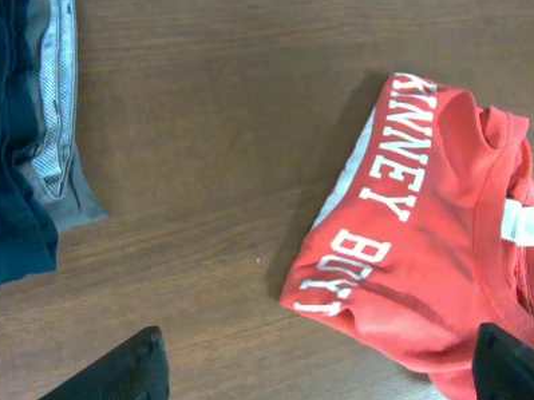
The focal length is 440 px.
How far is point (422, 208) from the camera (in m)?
0.34
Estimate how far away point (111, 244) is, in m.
0.33
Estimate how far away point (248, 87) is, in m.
0.38
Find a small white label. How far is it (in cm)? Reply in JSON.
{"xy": [523, 221], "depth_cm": 37.1}
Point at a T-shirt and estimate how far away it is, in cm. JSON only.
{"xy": [410, 273], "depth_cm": 33.8}
